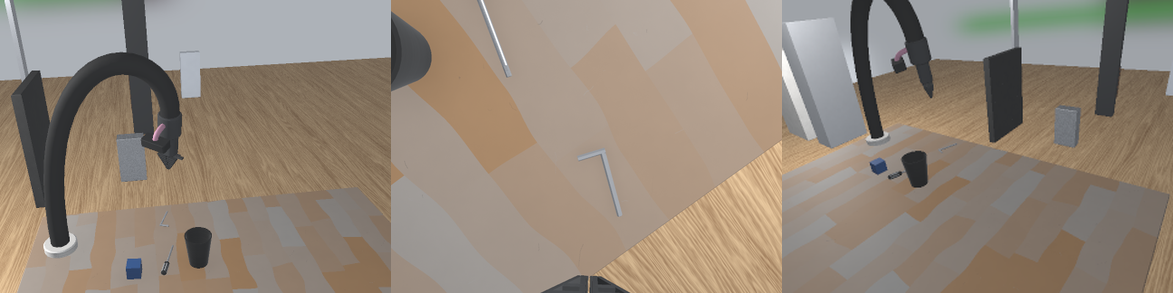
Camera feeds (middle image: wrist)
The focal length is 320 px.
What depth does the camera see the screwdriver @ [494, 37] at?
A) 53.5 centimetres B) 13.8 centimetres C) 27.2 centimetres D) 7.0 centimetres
C

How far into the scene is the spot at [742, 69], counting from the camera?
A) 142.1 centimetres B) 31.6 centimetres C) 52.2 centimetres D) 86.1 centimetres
B

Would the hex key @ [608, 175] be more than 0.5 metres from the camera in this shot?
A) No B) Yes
A

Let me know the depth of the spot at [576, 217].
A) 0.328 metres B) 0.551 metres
A

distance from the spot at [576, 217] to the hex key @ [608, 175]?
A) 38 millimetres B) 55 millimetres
B

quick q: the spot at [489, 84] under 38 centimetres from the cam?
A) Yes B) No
A

